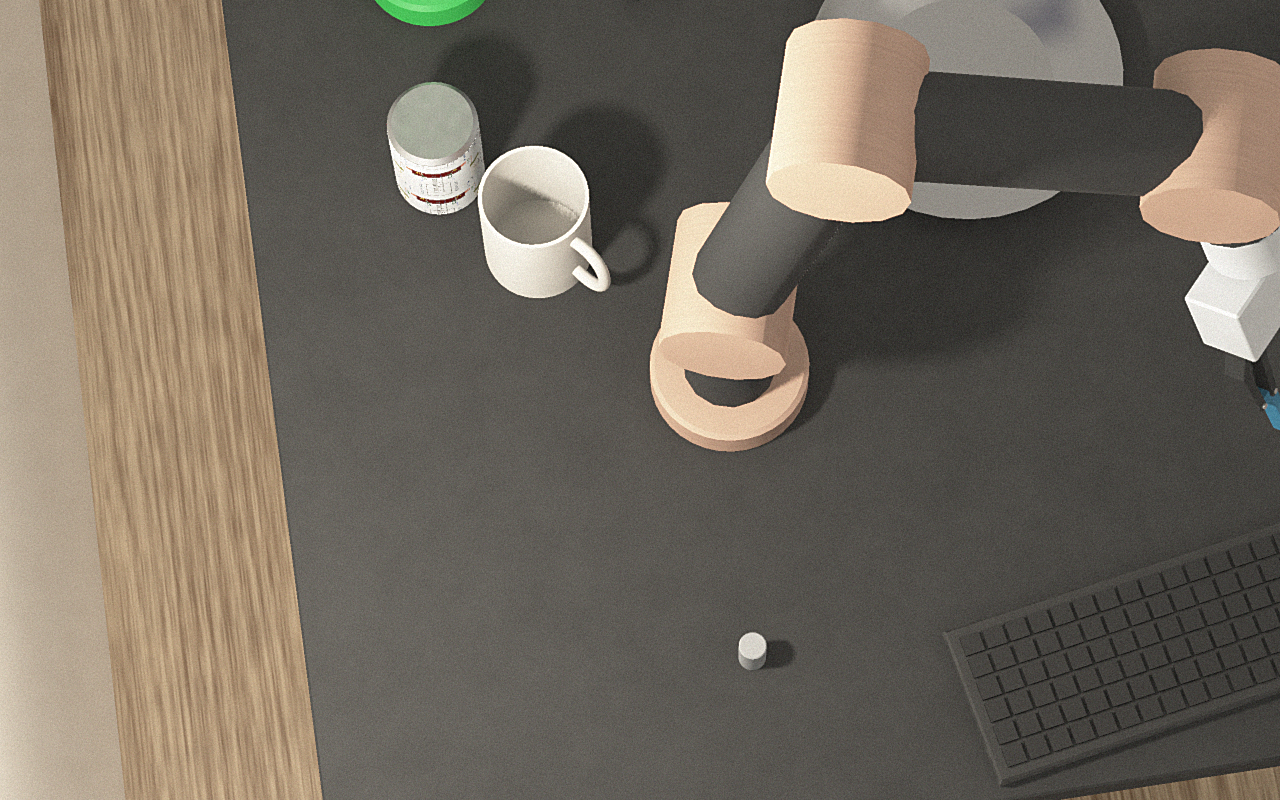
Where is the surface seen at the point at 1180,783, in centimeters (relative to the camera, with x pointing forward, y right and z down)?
(379.5, 55.2, 39.1)

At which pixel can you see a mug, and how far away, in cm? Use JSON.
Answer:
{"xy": [538, 224], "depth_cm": 308.0}

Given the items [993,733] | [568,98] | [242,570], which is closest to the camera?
[993,733]

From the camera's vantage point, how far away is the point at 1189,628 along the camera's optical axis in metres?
2.94

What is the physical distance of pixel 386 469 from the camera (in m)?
3.01

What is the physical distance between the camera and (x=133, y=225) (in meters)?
4.02

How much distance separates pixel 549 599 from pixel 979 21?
620mm

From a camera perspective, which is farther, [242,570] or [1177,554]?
[242,570]

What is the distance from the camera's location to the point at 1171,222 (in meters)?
2.63

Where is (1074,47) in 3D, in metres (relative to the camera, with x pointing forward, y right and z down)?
(3.120, 0.365, -0.296)

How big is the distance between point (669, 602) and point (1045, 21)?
1.961ft

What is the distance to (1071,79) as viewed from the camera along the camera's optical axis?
311.3 centimetres

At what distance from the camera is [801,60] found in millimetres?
2505

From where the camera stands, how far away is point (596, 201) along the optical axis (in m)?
3.09

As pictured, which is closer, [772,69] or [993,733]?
[993,733]

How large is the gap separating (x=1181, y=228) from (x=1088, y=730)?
47.3 cm

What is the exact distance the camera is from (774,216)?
2616 millimetres

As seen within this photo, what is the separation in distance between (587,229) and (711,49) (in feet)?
0.75

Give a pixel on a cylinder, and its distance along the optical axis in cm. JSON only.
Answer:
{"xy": [752, 651], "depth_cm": 292.3}
